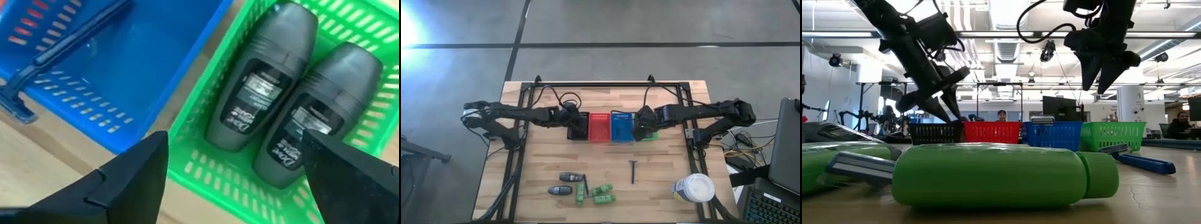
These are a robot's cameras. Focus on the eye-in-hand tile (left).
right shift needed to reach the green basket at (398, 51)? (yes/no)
yes
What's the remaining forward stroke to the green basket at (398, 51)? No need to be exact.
It's 10 centimetres.
